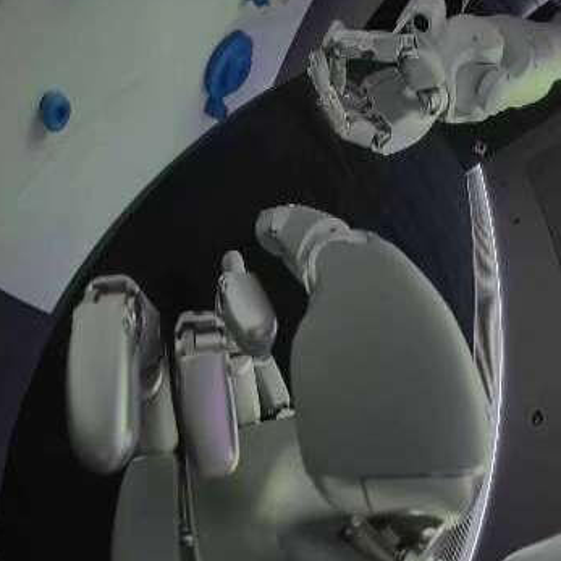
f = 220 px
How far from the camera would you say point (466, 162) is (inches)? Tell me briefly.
Relative to the camera, point (466, 162) sits at a depth of 77.8 inches.
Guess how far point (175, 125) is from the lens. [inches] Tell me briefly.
The camera is separated from point (175, 125) by 7.0 inches.
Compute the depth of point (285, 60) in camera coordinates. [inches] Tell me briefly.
Looking through the camera, point (285, 60) is about 11.0 inches away.
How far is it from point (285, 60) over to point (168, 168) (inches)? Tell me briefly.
Measured in 3D, the distance from point (285, 60) to point (168, 168) is 8.9 inches.
